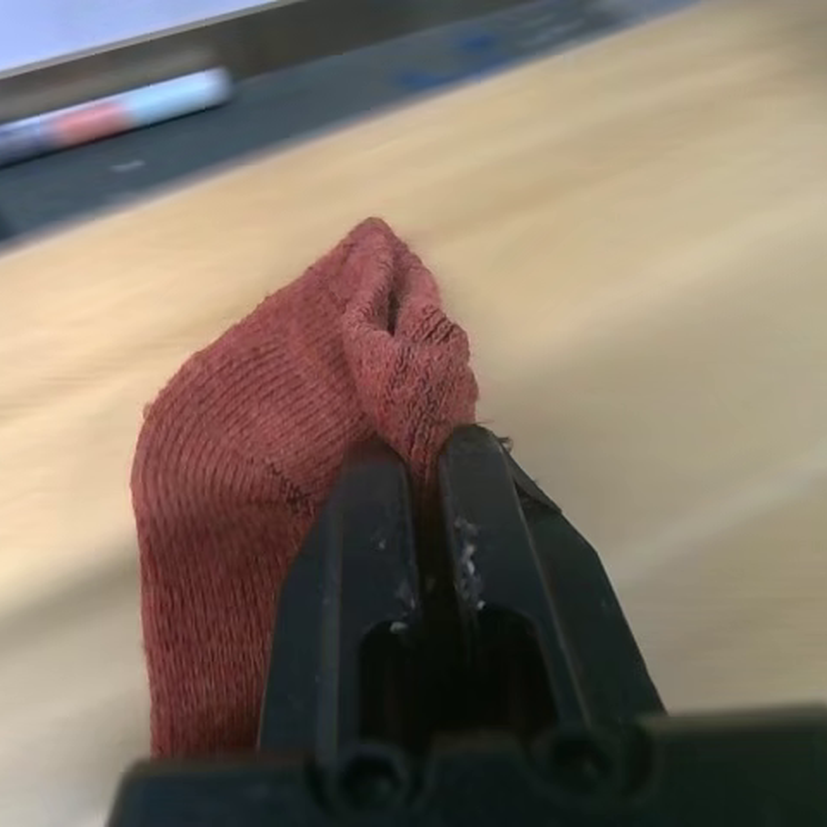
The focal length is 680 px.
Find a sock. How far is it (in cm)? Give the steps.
Pixel: (348, 357)
Endpoints: (146, 655), (417, 260)
Apparent size = sqrt((417 - 146)^2 + (655 - 260)^2) = 479 px
Real size ≈ 7.7 cm
Depth = focal length * real size / apparent size = 680 * 7.7 / 479 = 10.9 cm
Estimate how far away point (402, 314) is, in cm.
11.0
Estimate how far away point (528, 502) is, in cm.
7.6
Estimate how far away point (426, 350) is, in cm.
10.0
